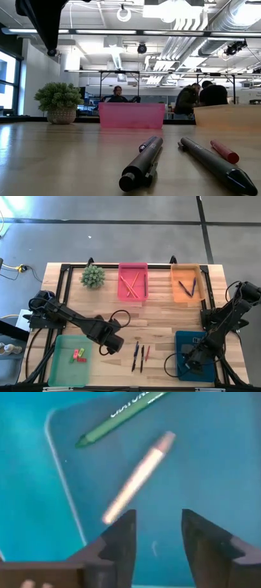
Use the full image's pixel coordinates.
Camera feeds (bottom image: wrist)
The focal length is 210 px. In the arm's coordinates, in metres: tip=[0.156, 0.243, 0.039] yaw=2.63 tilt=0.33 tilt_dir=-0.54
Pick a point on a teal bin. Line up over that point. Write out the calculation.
Teal bin: at (10, 463)
Going straight down, the gripper lands at: (176, 487)
Error right in the image ~ -0.105 m
Error up in the image ~ 0.019 m
Image right, in the arm's axes = (cos(yaw), sin(yaw)) = (cos(2.63), sin(2.63)) = (-0.872, 0.490)
Image up, in the arm's axes = (-sin(yaw), cos(yaw)) = (-0.490, -0.872)
Move = error right * image right + error up * image up = -0.105 * (-0.872, 0.490) + 0.019 * (-0.490, -0.872) = (0.082, -0.068) m
Target = tip + move = (0.156, 0.243) + (0.082, -0.068) = (0.238, 0.175) m
Length of the move = sqrt(0.082**2 + (-0.068)**2) = 0.107 m
Lined up before the move (within 0.02 m)? 0.107 >= 0.02, so no
